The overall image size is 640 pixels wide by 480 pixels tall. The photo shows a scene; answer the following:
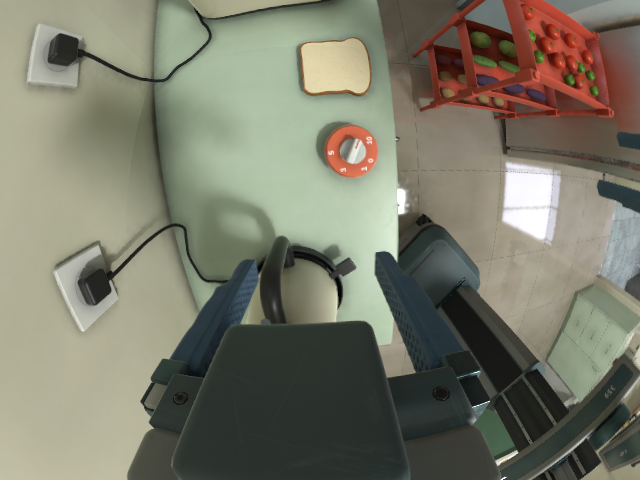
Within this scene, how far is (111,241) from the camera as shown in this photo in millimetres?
268

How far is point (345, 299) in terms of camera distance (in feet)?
1.614

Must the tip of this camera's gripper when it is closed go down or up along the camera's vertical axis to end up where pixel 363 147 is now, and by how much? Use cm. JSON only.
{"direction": "up", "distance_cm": 16.0}

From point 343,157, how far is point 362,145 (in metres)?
0.035

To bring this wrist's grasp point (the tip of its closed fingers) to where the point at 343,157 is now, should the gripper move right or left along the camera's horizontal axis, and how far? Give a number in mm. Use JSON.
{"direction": "right", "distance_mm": 39}

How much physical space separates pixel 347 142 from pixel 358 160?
0.033 m

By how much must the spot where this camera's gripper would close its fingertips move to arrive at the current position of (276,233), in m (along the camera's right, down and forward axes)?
(-0.076, -0.030, 0.275)

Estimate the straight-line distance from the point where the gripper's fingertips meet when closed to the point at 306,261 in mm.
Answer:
256

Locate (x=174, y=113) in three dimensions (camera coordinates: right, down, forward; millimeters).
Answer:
(-269, -234, 361)

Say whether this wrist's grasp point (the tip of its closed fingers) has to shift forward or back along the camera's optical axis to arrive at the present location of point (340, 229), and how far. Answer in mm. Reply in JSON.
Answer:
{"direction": "forward", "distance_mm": 274}

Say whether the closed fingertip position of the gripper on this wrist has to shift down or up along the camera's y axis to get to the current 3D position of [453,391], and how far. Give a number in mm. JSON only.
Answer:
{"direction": "down", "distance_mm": 20}

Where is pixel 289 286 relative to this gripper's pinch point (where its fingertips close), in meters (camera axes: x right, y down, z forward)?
(-0.041, 0.049, 0.183)

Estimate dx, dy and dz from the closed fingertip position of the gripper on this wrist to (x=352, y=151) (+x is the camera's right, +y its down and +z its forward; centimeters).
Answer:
(5.1, -14.8, 17.7)

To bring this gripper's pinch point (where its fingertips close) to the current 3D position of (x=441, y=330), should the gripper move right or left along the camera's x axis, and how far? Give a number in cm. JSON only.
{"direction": "right", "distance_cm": 5.0}

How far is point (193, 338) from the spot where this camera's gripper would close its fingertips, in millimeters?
97

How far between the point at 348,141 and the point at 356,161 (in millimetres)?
33

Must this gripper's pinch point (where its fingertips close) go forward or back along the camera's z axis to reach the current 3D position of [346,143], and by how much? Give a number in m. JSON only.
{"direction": "forward", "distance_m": 0.187}

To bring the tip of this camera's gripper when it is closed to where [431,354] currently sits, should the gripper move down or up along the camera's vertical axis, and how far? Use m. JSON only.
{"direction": "down", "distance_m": 0.021}

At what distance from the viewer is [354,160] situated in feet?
1.149

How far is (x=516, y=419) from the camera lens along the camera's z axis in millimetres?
489
